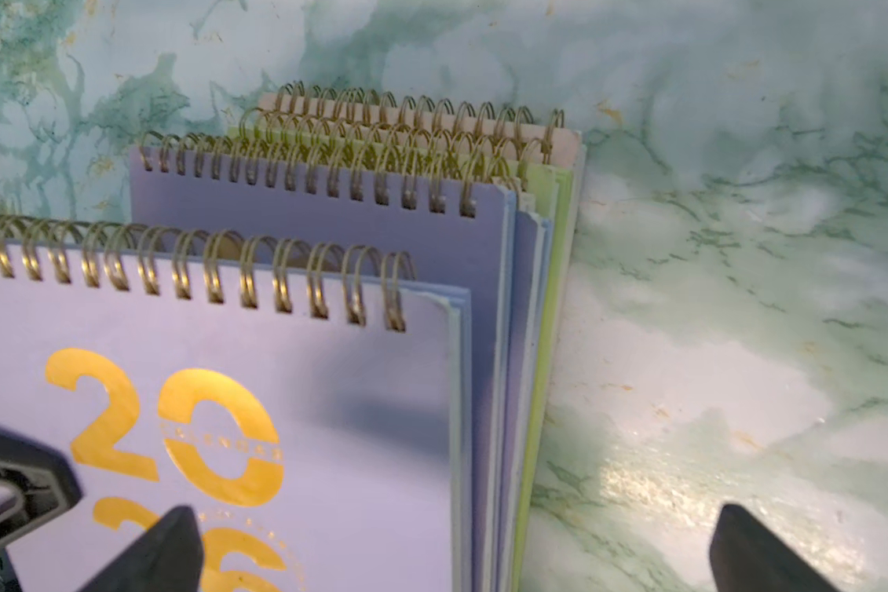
**Question:** How far left/right must the TCP travel to sit in line with the peach calendar seen at (570, 142)?
**Answer:** 4.0 cm right.

**Question:** Checking: how far is the peach calendar seen at (570, 142) from my camera right now?
**Answer:** About 16.8 cm.

